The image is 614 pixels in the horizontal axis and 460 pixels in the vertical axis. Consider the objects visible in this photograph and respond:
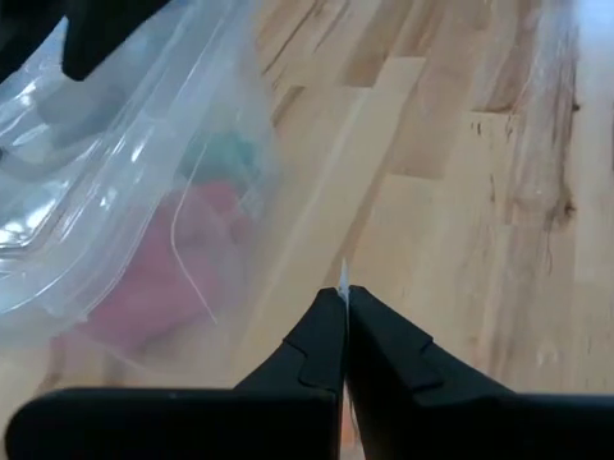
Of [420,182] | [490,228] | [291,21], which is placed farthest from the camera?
[291,21]

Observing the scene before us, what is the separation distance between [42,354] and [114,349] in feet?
0.219

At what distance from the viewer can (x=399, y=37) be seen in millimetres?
459

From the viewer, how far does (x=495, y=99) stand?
0.366m

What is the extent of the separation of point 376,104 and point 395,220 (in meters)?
0.141

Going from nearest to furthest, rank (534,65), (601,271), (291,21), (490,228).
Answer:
(601,271) < (490,228) < (534,65) < (291,21)

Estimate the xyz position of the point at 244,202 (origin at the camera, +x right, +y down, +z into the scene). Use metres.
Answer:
(-0.047, -0.021, 0.311)

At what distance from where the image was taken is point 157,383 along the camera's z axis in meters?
0.267

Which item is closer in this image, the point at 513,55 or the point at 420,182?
the point at 420,182

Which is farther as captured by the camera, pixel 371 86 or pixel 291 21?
pixel 291 21

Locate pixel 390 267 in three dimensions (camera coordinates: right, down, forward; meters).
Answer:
(0.057, 0.026, 0.285)

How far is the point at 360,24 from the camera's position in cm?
49.3

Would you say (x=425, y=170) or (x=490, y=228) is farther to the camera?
(x=425, y=170)

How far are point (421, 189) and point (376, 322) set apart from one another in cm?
25.6

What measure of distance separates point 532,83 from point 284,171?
23.2 centimetres

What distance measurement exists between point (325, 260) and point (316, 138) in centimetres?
13.4

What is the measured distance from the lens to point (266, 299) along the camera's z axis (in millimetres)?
288

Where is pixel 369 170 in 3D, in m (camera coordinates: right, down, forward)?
(0.050, -0.049, 0.343)

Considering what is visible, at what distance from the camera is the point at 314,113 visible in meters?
0.404

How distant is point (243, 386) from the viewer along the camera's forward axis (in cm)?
6.0

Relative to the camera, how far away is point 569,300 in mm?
248

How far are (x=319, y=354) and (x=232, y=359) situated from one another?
0.704 feet

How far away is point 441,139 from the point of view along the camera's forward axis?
1.142 feet
